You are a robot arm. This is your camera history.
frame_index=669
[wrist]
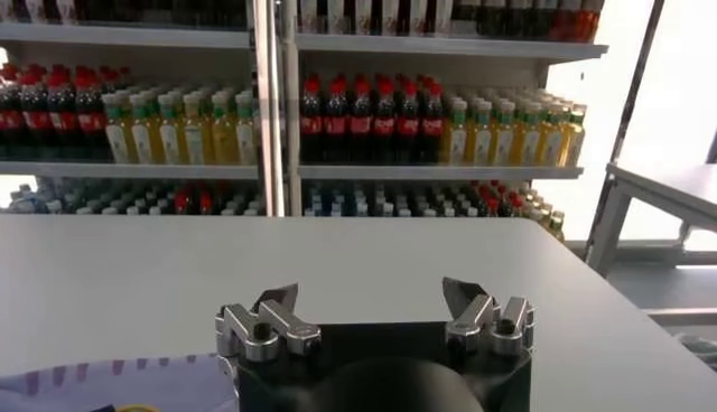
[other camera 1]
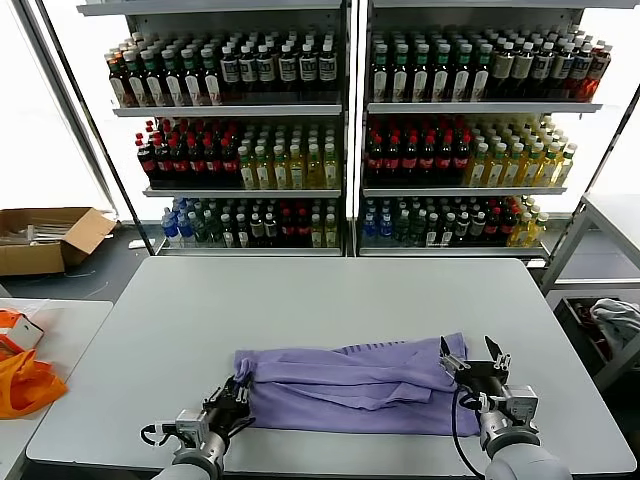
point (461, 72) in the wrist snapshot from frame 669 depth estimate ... 53.9 inches
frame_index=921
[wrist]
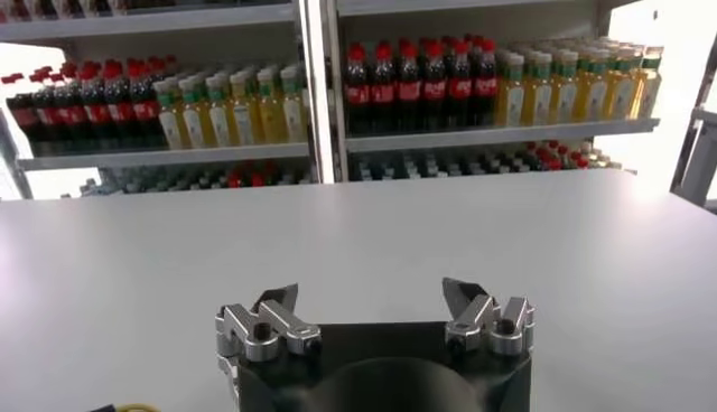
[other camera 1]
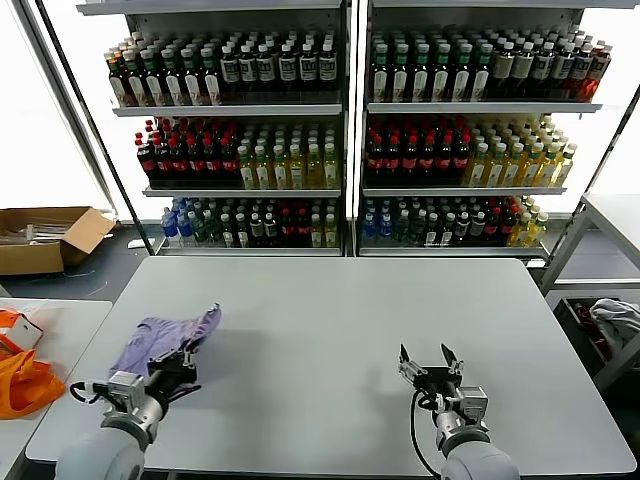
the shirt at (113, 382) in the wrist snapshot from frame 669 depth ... 11.3 inches
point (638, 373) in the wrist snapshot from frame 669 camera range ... 12.3 inches
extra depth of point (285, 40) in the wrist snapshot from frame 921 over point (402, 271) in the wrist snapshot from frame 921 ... 37.5 inches
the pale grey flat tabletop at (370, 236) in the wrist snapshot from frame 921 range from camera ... 16.2 inches
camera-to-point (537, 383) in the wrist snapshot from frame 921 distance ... 9.2 inches
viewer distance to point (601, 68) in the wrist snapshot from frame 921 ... 39.0 inches
